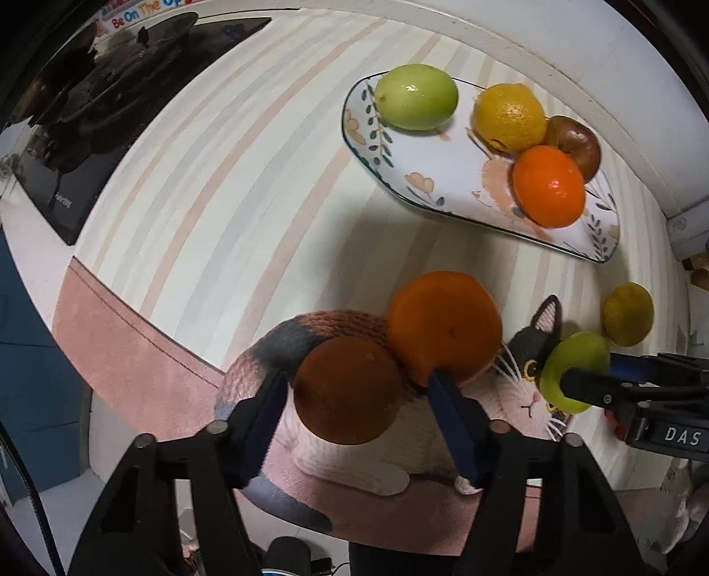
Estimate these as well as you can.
1. Reading the photo left to right like a line of English text, do you come to the orange at (547, 183) after or before the photo's centre?
after
2. If the image were rotated 90 degrees clockwise, would the brown round fruit at (348, 387) be below or above the orange at (547, 183)?
above
3. Counting pixel rows from the top of the image, which of the green apple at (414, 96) or the orange at (547, 183) has the higher row index?
the orange
